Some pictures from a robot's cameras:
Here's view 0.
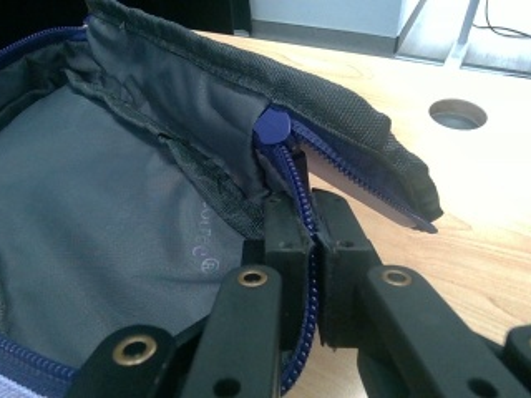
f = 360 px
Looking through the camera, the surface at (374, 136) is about 0.105 m away.
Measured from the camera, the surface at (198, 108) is 0.162 m away.
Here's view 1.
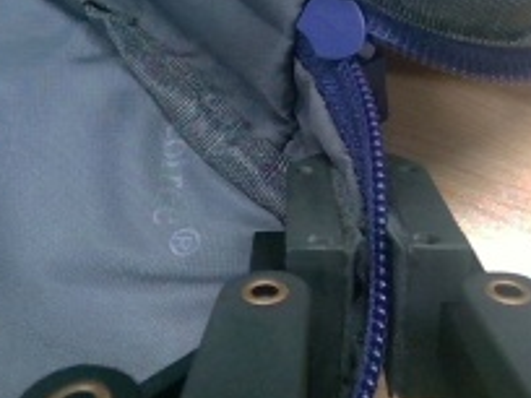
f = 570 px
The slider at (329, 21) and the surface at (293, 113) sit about 0.022 m from each other.
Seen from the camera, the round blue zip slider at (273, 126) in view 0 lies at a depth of 0.118 m.
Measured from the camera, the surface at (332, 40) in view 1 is 0.090 m away.
